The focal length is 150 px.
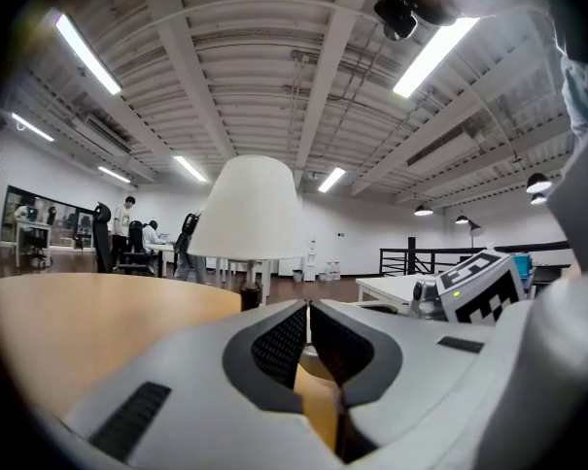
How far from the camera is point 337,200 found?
4.111 m

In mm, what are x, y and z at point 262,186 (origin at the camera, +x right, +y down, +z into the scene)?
(-42, -64, 189)

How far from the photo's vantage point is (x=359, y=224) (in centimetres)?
413.3

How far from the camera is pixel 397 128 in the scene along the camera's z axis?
1.683 meters

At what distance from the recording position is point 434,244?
166.00 inches

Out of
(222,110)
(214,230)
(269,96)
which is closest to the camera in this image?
(214,230)

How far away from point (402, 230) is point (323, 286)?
343.1 centimetres

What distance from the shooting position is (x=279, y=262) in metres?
3.803

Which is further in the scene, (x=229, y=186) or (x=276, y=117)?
(x=276, y=117)

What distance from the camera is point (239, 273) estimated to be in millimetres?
3898

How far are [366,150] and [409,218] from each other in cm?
336.4

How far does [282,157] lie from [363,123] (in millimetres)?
1853

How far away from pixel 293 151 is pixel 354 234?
2.822m

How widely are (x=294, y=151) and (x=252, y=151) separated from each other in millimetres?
906

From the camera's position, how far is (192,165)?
8.220 ft

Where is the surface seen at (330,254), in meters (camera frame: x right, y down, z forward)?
(1.035, 0.567, 4.028)

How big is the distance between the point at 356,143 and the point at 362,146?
14.8 cm

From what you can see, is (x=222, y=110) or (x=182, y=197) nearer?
(x=222, y=110)

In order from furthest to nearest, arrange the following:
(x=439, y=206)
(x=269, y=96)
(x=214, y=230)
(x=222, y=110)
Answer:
(x=439, y=206)
(x=222, y=110)
(x=269, y=96)
(x=214, y=230)

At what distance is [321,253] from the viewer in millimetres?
4008

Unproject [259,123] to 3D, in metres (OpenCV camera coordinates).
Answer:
(-0.590, -1.832, 2.043)

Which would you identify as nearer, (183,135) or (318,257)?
(183,135)

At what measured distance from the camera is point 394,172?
299.6cm
